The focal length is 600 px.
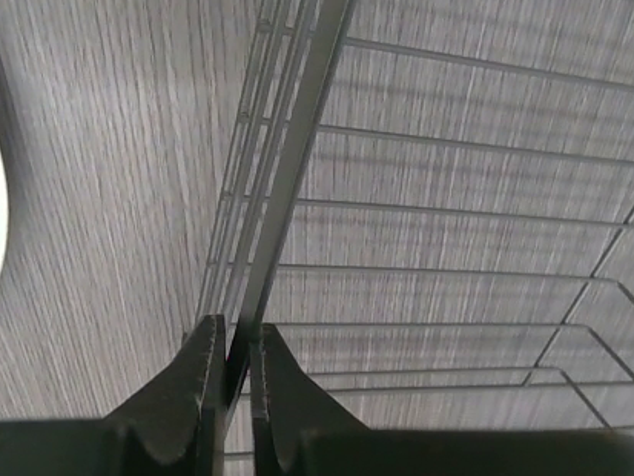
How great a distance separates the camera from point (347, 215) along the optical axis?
26.7 centimetres

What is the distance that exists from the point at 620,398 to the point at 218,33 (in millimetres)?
372

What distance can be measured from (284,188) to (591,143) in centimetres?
22.0

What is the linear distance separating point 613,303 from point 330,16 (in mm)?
319

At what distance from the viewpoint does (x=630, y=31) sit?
259mm

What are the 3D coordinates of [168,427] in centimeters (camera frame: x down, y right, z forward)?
(2.5, -2.0, 7.7)

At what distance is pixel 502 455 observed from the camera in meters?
0.03

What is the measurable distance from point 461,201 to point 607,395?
8.79 inches

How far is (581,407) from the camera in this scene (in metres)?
0.42

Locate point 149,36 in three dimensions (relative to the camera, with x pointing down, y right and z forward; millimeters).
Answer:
(-67, -56, 197)

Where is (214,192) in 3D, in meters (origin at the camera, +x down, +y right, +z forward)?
(-0.018, -0.041, 0.238)

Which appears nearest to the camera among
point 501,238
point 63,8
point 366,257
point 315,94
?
point 315,94

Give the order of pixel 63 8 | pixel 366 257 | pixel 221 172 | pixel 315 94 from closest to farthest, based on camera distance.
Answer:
pixel 315 94 < pixel 63 8 < pixel 221 172 < pixel 366 257

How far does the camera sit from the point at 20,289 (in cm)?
23.5

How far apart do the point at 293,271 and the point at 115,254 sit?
0.263 feet

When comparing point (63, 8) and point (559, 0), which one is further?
point (559, 0)

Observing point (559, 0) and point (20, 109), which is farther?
point (559, 0)

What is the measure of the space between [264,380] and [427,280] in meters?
0.21

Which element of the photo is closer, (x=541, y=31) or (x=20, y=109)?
(x=20, y=109)

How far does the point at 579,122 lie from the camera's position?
0.28 meters

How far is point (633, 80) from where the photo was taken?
0.27 meters

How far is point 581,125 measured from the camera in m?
0.28

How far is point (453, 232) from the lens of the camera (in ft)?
0.96
